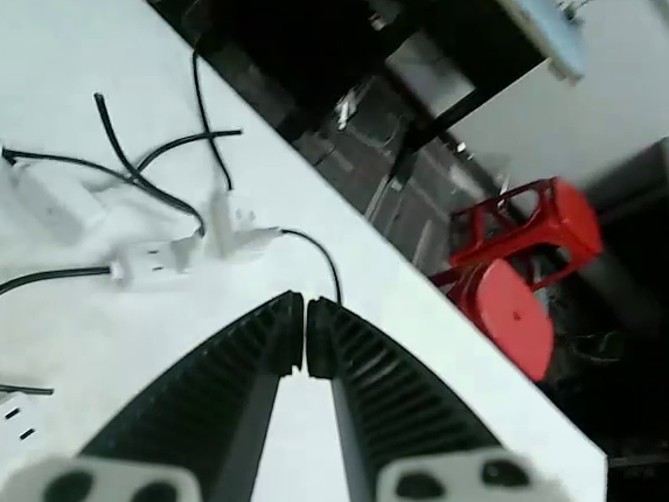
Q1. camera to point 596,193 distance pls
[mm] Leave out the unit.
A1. 1983

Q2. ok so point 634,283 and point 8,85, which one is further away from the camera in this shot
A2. point 634,283

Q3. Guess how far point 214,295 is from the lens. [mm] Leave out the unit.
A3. 375

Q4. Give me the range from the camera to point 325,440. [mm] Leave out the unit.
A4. 383

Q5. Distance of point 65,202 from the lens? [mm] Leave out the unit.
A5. 304

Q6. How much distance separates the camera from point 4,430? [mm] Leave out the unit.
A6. 261

